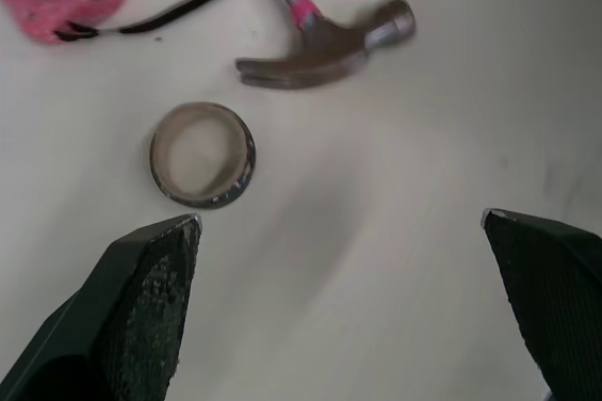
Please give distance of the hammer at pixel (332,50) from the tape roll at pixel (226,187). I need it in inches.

2.7 inches

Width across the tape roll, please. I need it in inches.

1.6 inches

